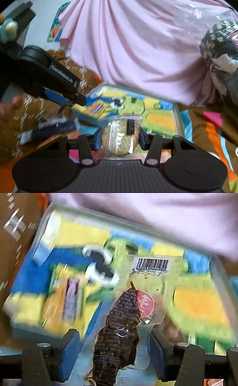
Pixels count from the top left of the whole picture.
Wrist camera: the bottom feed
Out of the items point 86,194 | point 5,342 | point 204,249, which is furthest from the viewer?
point 204,249

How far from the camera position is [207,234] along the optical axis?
0.49 metres

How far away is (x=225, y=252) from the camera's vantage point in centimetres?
50.7

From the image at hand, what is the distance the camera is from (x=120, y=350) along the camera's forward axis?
0.466ft

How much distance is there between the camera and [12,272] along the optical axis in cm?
26.4

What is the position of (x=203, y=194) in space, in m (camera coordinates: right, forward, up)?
(0.172, 0.452, 0.190)

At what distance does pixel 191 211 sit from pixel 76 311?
33.2 centimetres

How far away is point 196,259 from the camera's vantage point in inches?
18.97

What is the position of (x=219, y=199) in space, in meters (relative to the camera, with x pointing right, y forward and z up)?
(0.220, 0.477, 0.194)

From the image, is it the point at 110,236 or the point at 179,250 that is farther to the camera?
the point at 179,250

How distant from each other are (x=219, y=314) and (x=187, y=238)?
0.17m

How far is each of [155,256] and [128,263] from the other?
2.49 inches

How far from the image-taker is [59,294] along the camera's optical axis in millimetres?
294

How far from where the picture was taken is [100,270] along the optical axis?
0.37 metres

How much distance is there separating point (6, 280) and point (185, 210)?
1.221ft

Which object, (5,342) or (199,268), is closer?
(5,342)

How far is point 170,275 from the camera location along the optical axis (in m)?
0.43

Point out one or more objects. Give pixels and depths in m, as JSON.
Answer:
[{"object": "dried snack", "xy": [116, 342], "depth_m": 0.146}]
